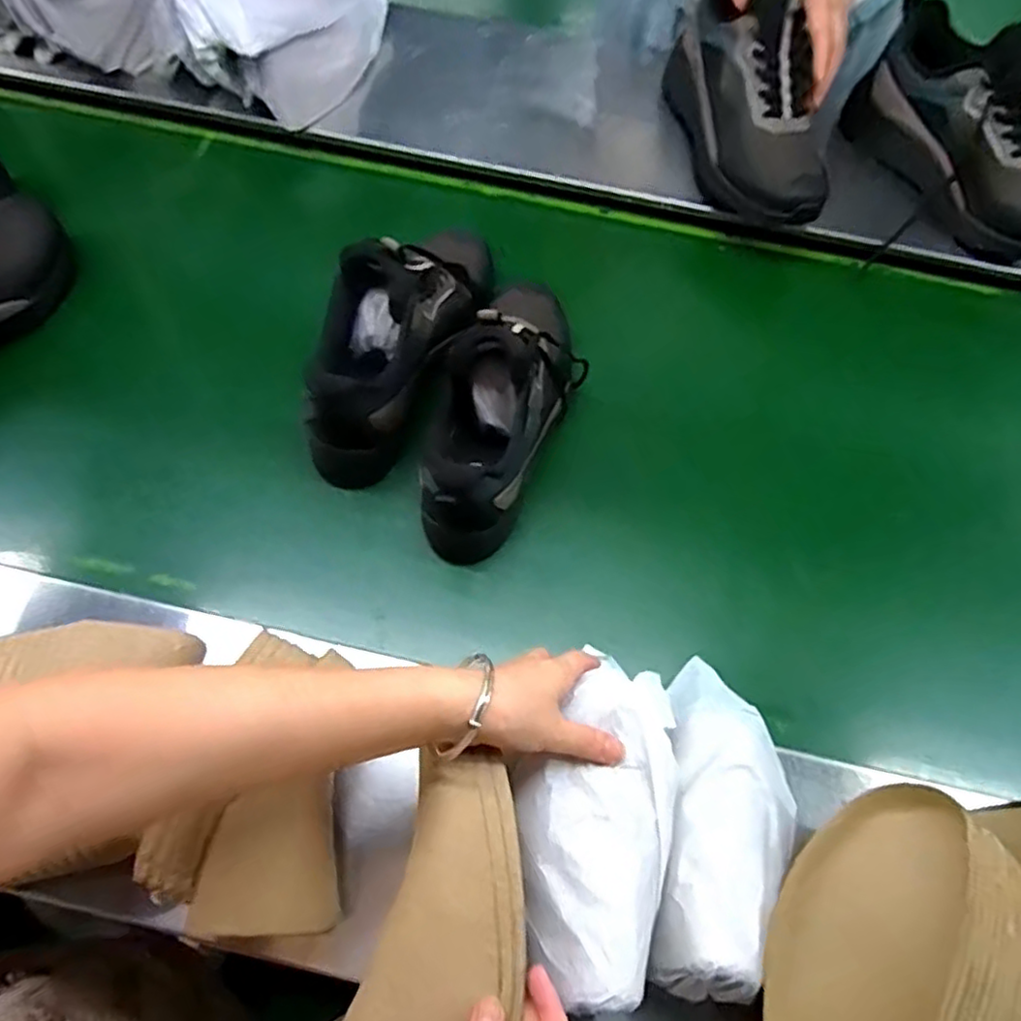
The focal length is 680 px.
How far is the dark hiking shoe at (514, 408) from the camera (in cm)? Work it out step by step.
Edge pixels: (553, 295), (433, 551)
Actual size across the view: about 24.9 cm
Size in the image = sqrt((553 - 433)^2 + (551 - 295)^2) = 283 px
Distance from the camera = focal length * actual size / size in the image = 680 * 24.9 / 283 = 59.8 cm
